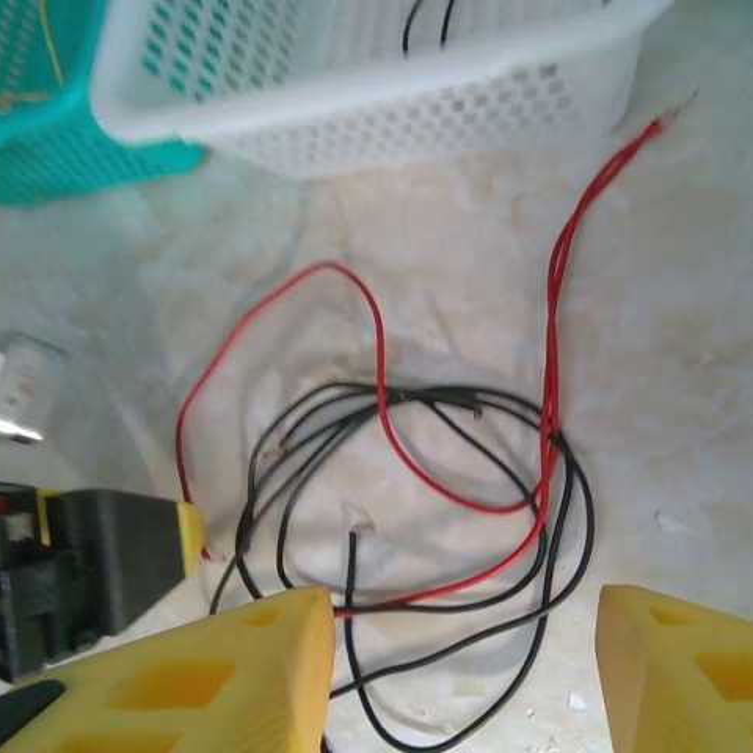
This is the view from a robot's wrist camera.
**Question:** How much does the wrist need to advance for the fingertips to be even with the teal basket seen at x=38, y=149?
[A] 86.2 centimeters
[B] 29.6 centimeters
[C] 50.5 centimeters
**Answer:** [B]

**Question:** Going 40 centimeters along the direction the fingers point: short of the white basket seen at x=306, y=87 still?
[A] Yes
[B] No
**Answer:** [B]

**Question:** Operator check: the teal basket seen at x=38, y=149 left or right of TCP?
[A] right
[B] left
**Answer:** [B]

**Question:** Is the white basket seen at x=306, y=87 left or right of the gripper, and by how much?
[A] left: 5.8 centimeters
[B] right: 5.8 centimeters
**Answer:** [A]

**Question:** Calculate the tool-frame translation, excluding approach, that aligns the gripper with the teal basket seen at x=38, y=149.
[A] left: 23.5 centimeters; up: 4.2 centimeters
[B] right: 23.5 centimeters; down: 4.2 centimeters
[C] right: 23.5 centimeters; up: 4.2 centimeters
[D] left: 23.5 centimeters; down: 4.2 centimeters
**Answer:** [A]

